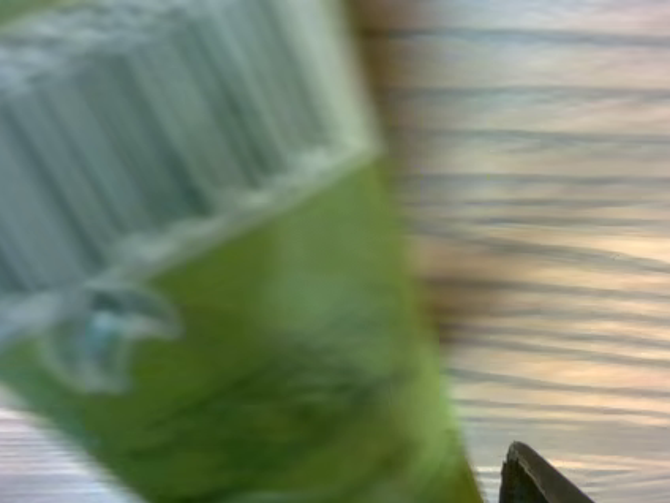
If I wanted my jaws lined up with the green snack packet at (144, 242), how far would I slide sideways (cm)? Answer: It comes to 3.8 cm left.
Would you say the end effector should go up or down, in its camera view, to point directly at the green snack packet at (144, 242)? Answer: Move up in the image.
